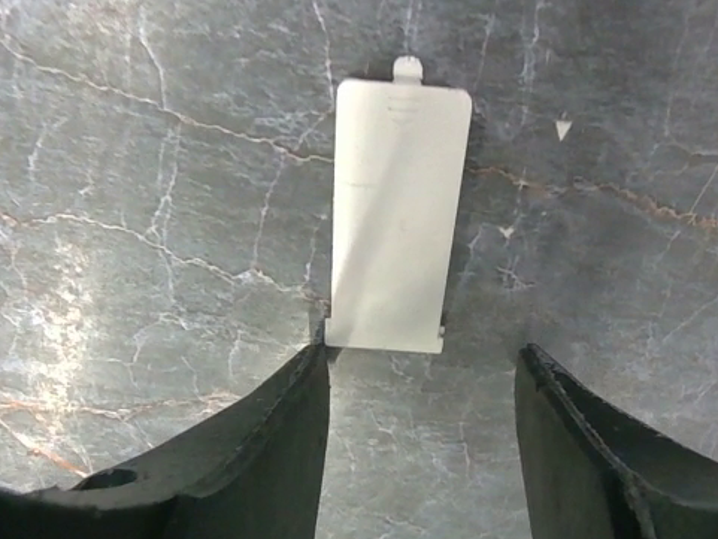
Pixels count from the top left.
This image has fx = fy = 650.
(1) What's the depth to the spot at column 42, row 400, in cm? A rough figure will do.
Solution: approx. 17cm
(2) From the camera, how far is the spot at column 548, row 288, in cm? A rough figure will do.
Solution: approx. 14cm
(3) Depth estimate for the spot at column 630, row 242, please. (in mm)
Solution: approx. 130mm
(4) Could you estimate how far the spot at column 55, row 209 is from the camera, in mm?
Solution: approx. 136mm
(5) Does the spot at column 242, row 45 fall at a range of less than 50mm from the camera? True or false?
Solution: false
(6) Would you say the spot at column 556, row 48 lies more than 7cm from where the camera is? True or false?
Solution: true
